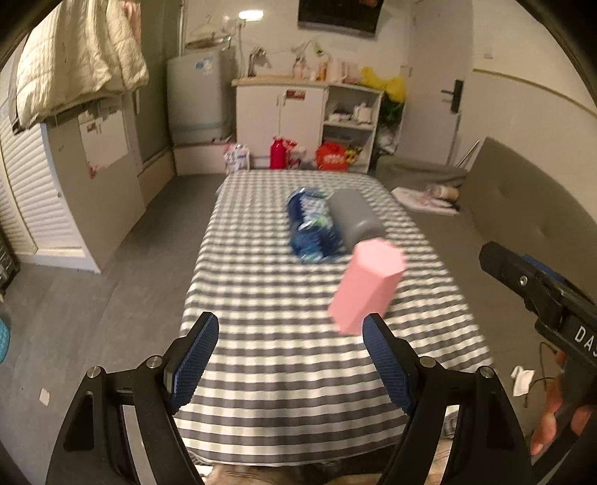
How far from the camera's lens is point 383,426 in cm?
16.2

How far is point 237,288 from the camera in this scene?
28.6 cm

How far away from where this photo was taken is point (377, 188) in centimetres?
53.3

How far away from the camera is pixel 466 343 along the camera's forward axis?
8.75 inches

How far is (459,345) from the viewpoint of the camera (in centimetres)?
22.3

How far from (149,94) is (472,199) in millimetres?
2196

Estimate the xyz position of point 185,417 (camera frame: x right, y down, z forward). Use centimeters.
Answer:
(-10.0, 15.5, 16.2)

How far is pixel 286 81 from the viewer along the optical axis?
1424mm

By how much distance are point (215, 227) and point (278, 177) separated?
241 millimetres

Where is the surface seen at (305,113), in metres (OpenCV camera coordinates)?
(0.129, -1.151, 1.608)

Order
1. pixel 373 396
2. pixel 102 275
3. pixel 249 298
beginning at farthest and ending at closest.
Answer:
pixel 102 275, pixel 249 298, pixel 373 396

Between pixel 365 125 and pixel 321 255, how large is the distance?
76.31 inches

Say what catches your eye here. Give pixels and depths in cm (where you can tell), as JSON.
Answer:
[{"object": "pale washer", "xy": [197, 97], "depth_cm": 137.3}, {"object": "cup", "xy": [368, 283], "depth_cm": 19.8}, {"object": "red bottle", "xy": [277, 154], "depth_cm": 151.0}, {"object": "white cabinet", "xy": [280, 111], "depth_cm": 159.7}, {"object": "quilt", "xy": [78, 56]}, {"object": "table", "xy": [261, 391], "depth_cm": 19.3}]

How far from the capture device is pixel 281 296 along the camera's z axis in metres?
0.281

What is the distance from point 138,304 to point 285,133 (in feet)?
5.397

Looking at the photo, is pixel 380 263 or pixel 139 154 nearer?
pixel 380 263

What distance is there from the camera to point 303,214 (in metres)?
0.302

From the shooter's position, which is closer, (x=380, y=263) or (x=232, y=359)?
(x=380, y=263)
